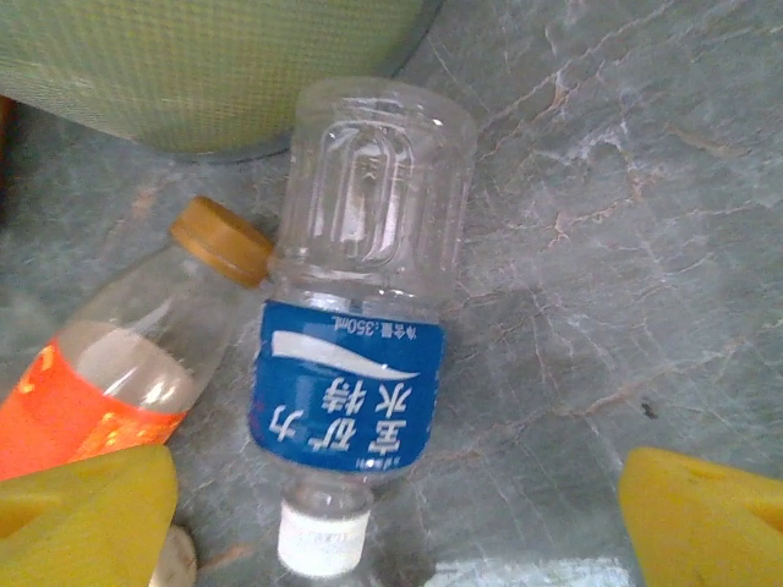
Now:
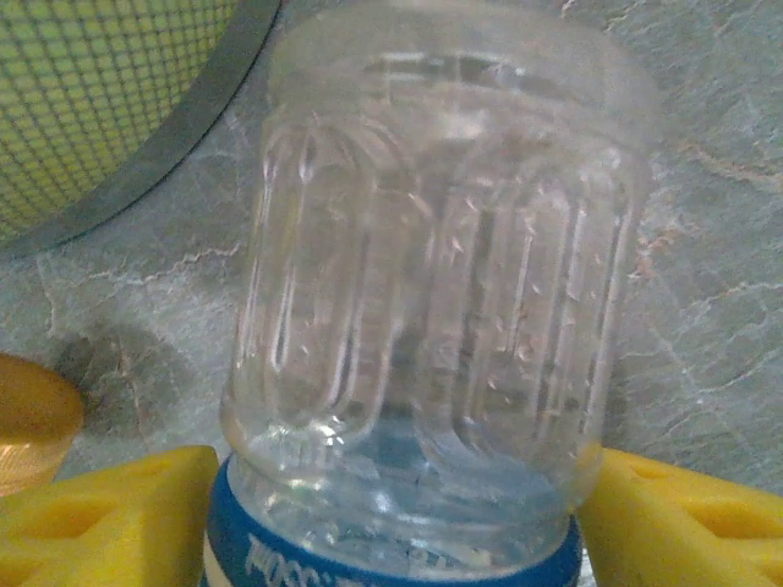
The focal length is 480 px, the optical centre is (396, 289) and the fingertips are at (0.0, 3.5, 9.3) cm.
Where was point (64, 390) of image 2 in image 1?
[266, 239]
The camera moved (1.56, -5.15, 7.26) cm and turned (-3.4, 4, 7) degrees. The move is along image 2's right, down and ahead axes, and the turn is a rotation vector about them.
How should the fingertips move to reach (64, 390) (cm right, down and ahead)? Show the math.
In image 1: (266, 239)
Lens distortion: small
With the camera's turn undone = (266, 239) rotated by (3.4, -4, -7) degrees = (221, 227)
Disparity in y = 227 - 390 = -163 px
Pixels from centre = 227 - 289 = -62 px
Depth = (focal length * move down - pixels from centre * move ahead) / disparity = (480 * (-5.15) - (-62) * 7.26) / (-163) = (-2472 - (-450.12)) / (-163) = -2021.88 / (-163) = 12.4 cm
Right of the camera ≈ -8.7 cm
Down from the camera ≈ 2.7 cm
Offset = (right, down, depth) - fingertips = (-8.7, 2.7, 12.4) - (0.0, 3.5, 9.3) = (-8.7, -0.8, 3.1) cm
Would the fingertips close on that exact spot? no
